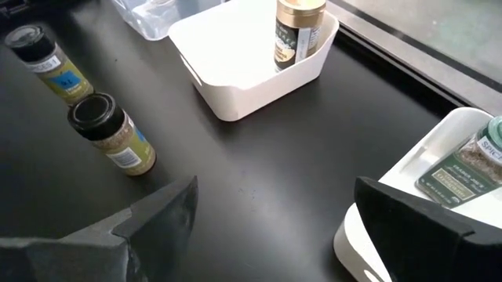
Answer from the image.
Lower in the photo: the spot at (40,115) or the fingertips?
The fingertips.
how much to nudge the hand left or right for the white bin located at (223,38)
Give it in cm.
Left 6.0 centimeters.
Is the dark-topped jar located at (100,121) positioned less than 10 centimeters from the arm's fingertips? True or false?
False.
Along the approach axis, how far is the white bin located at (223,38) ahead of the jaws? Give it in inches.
12.6 inches.
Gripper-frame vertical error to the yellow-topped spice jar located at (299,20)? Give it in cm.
Up 8.5 centimeters.
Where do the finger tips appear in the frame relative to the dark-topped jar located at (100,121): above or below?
Below.
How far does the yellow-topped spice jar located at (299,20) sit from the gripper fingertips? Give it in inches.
10.0 inches.
